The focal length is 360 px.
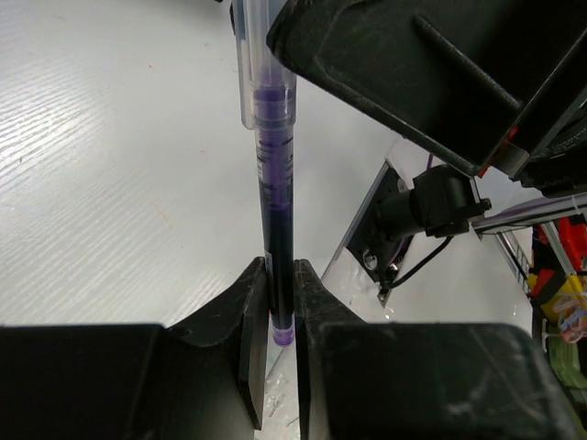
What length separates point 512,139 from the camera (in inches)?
4.86

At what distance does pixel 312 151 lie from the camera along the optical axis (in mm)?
468

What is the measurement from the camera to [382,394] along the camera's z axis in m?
0.031

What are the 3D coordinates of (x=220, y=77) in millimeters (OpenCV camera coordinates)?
(-83, -162, 391)

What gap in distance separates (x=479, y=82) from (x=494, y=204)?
1.214 ft

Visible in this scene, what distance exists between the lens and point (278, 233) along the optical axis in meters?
0.120

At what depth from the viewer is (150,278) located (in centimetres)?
29.0

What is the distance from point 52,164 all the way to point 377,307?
39.5 cm

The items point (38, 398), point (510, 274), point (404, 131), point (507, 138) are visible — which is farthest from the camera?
point (510, 274)

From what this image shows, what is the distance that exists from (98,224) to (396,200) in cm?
36.8

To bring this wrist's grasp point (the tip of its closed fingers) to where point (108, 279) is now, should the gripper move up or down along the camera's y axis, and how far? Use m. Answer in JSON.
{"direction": "down", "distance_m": 0.024}

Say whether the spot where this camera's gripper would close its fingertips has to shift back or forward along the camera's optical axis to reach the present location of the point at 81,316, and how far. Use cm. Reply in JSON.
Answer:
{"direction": "forward", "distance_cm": 10.1}

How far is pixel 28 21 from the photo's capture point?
273mm

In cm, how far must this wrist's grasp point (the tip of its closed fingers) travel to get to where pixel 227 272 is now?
20.1

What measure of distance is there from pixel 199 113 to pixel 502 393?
14.68 inches

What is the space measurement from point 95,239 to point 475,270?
0.703m

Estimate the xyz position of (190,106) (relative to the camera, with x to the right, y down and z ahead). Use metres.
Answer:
(-0.105, -0.118, 0.355)

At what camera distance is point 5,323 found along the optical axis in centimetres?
22.2

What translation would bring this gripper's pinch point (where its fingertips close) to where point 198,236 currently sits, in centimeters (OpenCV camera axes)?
(-8.3, -0.6, 17.8)

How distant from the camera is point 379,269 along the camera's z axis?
0.502 m

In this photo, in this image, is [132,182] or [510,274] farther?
[510,274]

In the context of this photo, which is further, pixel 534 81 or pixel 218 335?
pixel 534 81

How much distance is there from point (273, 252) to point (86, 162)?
0.742 ft

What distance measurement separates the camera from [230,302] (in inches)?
3.73

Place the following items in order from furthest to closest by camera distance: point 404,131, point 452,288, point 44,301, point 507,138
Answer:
point 452,288, point 44,301, point 507,138, point 404,131

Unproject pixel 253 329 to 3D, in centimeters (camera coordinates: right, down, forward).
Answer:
(-1.1, 2.7, 9.3)

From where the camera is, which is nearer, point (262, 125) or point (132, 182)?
point (262, 125)
